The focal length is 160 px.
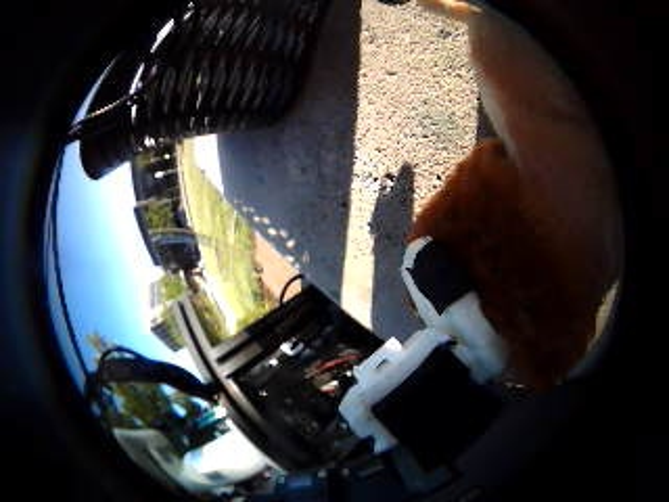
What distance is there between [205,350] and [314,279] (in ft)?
0.760

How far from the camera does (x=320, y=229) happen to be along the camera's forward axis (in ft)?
0.448

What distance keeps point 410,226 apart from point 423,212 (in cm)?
1.2

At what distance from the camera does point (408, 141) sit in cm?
6.7

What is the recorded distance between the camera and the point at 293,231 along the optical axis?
165mm

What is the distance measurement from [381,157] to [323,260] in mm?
103

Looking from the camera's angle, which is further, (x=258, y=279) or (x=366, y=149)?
(x=258, y=279)

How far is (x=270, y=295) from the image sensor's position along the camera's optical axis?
198.9cm

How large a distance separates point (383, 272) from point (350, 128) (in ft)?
0.328

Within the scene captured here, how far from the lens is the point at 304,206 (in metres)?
0.138

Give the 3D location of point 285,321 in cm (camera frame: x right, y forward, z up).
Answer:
(-7.5, 22.9, -11.6)

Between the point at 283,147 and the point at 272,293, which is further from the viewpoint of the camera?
the point at 272,293

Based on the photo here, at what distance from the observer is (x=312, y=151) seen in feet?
0.355

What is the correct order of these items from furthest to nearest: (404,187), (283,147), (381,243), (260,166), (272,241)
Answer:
(272,241)
(260,166)
(283,147)
(381,243)
(404,187)

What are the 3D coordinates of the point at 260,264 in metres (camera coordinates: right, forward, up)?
(-0.882, 1.800, -0.212)

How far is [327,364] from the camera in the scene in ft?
0.928

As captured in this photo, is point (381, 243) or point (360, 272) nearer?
point (381, 243)

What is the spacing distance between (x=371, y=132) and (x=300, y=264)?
152 millimetres

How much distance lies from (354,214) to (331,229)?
2.7cm

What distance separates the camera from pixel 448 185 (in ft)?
0.209

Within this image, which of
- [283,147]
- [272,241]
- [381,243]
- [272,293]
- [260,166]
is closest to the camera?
[381,243]

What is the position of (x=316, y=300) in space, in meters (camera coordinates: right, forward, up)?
(-0.030, 0.271, -0.094)

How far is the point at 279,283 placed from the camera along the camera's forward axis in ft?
5.360
